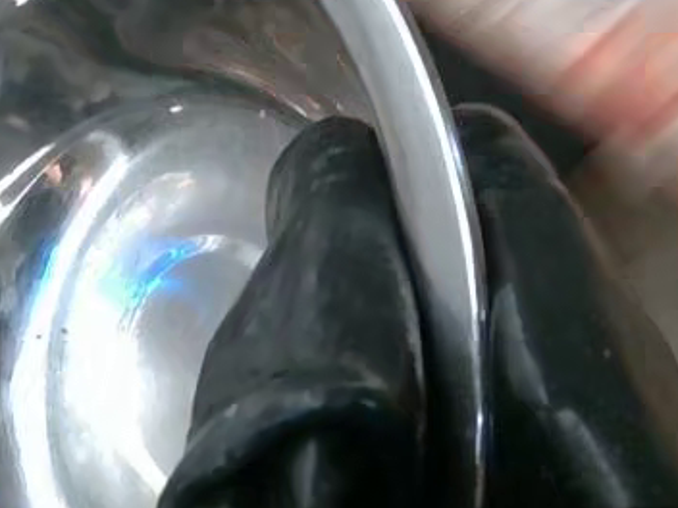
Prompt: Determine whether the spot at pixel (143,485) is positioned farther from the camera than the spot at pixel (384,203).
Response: yes

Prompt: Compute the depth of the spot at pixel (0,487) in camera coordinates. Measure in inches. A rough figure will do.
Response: 6in

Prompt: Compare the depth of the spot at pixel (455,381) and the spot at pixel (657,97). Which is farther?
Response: the spot at pixel (657,97)

